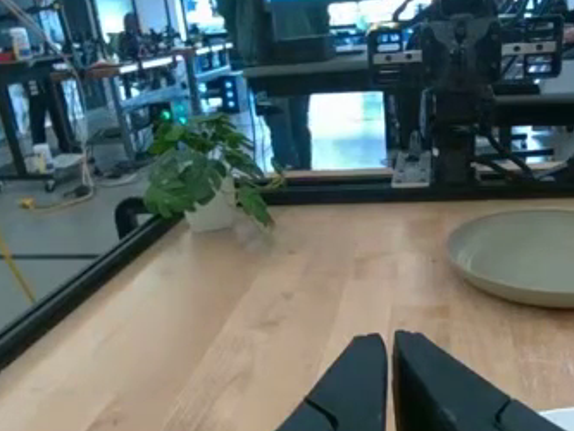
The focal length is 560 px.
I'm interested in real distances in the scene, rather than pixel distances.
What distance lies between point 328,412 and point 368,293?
1.481ft

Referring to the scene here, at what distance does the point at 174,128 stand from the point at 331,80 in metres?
0.644

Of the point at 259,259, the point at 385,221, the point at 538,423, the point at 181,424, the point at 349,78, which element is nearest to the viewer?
the point at 538,423

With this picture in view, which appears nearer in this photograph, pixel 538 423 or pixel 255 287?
pixel 538 423

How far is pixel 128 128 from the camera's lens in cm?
411.5

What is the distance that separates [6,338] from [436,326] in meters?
0.362

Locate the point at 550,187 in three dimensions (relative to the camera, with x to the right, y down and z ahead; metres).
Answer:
(0.344, -0.037, 0.705)

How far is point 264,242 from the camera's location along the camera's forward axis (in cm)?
67.4

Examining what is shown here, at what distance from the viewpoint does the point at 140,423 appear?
0.376 meters

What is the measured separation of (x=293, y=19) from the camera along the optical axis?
1328mm

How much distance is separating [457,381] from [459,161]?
684 millimetres

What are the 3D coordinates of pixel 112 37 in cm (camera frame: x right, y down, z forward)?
(-128.6, -132.3, 434.1)

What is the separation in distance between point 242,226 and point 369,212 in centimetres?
16.6

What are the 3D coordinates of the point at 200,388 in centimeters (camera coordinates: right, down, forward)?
(-6.2, 12.7, 40.6)

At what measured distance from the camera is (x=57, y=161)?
4137 millimetres

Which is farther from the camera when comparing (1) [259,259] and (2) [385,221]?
(2) [385,221]

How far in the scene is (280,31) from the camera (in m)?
1.329

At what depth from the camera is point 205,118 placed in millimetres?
731

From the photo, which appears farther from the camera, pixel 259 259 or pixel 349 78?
pixel 349 78

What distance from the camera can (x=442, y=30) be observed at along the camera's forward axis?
538mm

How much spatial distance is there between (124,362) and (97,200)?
3.521 m

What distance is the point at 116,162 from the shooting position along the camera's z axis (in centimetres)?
418.7

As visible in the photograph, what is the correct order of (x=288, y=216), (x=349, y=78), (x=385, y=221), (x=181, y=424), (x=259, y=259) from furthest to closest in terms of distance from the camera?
1. (x=349, y=78)
2. (x=288, y=216)
3. (x=385, y=221)
4. (x=259, y=259)
5. (x=181, y=424)
